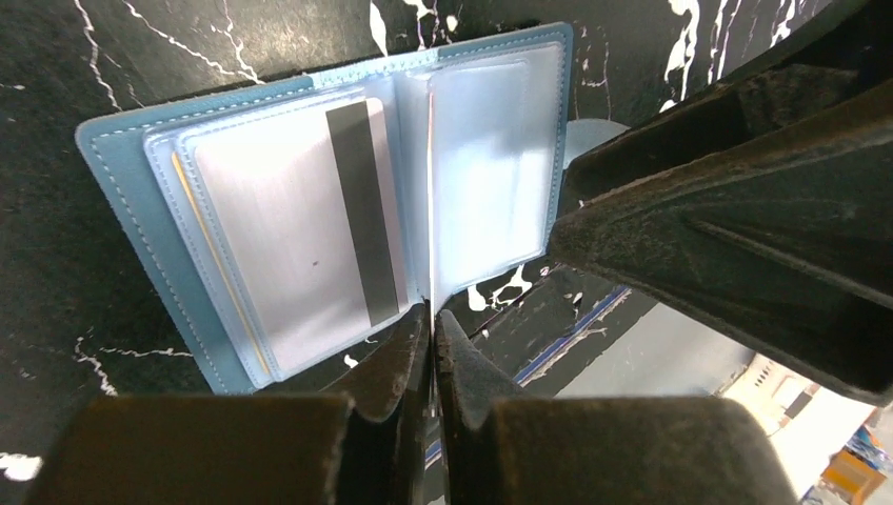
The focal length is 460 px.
Sanity check: how long is the card holder at (358, 189) really, in millimeters? Answer: 161 mm
Tell me the distance from the viewpoint to the card holder at (358, 189). Answer in millimeters. Answer: 154 mm
